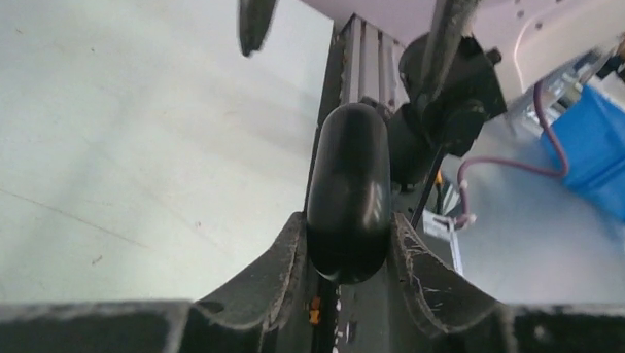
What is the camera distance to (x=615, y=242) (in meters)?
0.629

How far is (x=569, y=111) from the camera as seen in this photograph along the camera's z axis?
683 mm

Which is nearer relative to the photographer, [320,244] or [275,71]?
[320,244]

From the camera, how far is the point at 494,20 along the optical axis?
334 mm

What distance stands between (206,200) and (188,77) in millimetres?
126

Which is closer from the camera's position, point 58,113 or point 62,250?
point 62,250

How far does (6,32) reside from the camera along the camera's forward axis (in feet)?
1.054

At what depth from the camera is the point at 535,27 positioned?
313mm

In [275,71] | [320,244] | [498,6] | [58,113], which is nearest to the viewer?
[320,244]

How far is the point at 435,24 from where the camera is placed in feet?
0.446

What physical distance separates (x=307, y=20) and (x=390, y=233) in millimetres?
498

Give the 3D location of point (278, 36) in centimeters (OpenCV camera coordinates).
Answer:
(-3.7, -15.9, 50.6)

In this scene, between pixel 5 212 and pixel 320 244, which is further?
pixel 5 212

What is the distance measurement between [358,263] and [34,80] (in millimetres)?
283

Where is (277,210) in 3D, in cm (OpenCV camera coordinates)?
(-2.5, 2.5, 34.1)

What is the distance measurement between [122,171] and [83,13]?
15.8cm

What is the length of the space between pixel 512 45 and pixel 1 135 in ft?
1.111

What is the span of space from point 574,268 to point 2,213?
1.828 ft

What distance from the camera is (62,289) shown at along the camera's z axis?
236mm

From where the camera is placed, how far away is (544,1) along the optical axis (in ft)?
1.038

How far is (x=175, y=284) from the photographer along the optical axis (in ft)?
0.870

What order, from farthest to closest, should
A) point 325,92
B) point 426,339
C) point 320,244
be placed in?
point 325,92 → point 320,244 → point 426,339

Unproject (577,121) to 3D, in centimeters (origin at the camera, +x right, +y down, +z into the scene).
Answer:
(42.5, -8.8, 66.4)
